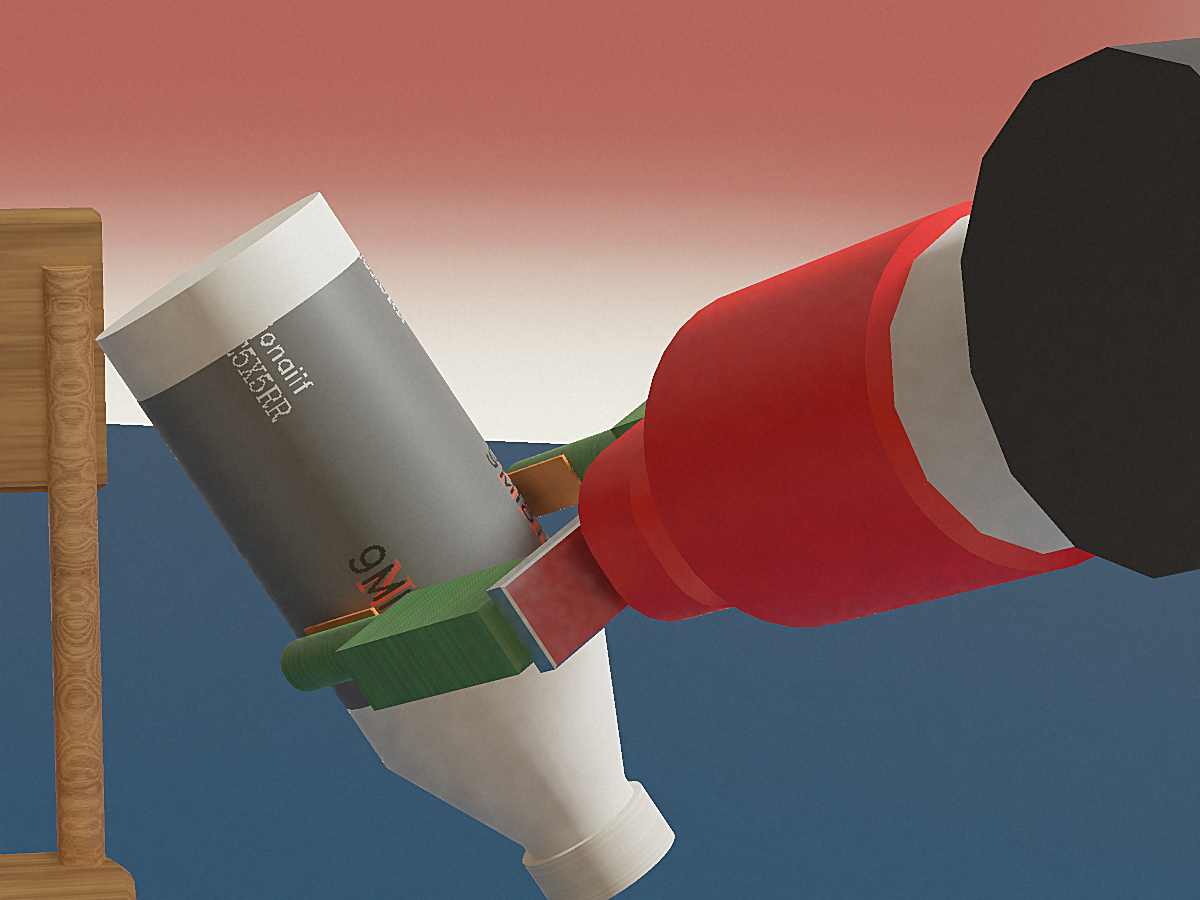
| the bottle located at (378, 523) ↔ pixel (77, 844) distance (inches) | 55.0 |
| the bottle located at (378, 523) depth from viewpoint (inches) | 27.5 |
| pixel (1197, 308) camera depth (inches) | 18.4 |
| pixel (77, 844) z distance from camera (inches) | 80.9 |
| camera range to pixel (1195, 565) (inches) | 18.6 |
